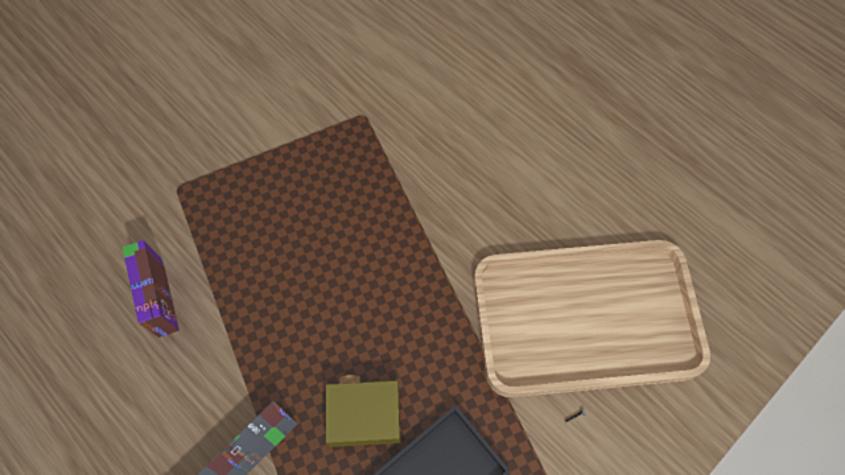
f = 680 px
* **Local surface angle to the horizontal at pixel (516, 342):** 0 degrees
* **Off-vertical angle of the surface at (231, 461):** 24 degrees
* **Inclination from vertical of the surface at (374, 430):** 90 degrees
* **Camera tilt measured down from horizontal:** 67 degrees
